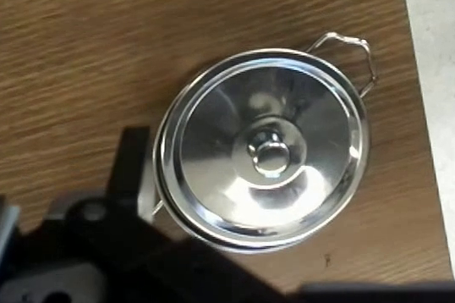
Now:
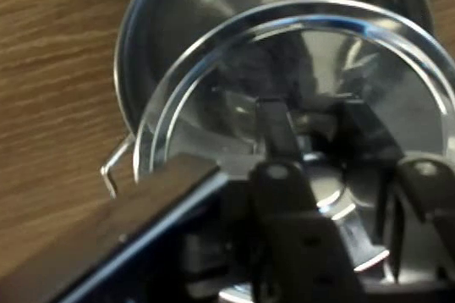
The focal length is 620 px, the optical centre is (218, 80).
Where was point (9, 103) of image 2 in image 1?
[70, 181]
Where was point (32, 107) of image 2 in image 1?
[86, 184]
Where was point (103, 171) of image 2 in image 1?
hidden
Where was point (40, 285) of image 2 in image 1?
on the gripper
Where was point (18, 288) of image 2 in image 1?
on the gripper
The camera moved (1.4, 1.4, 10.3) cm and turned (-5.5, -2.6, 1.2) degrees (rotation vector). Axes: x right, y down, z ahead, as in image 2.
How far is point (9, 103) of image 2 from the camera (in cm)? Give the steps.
Match in image 1: (70, 181)
Lens distortion: small
Corrected for the turn = (70, 181) rotated by (5.5, 2.6, -1.2) degrees = (102, 123)
Shift in x = 102 - 9 = 93 px
Pixels from centre = 102 - 218 = -116 px
Depth = (focal length * move right - pixels from centre * move ahead) / shift = (620 * 1.4 - (-116) * 10.3) / 93 = (868 - (-1194.8)) / 93 = 2062.8 / 93 = 22.2 cm
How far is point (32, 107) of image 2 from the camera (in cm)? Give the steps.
Match in image 1: (86, 184)
Lens distortion: small
Corrected for the turn = (86, 184) rotated by (5.5, 2.6, -1.2) degrees = (118, 125)
Shift in x = 118 - 32 = 86 px
Pixels from centre = 118 - 218 = -100 px
Depth = (focal length * move right - pixels from centre * move ahead) / shift = (620 * 1.4 - (-100) * 10.3) / 86 = (868 - (-1030)) / 86 = 1898 / 86 = 22.1 cm
